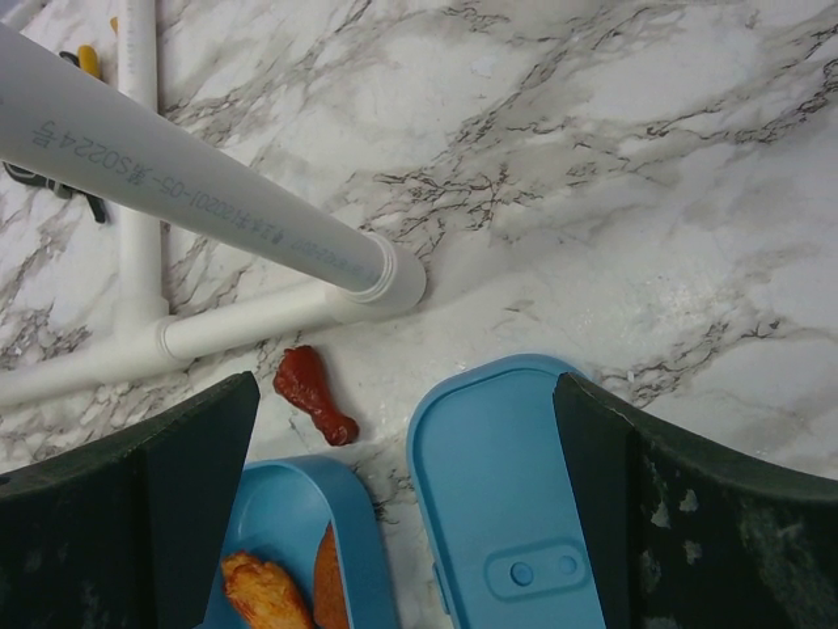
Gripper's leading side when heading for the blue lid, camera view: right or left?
right
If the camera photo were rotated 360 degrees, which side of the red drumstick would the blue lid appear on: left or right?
right
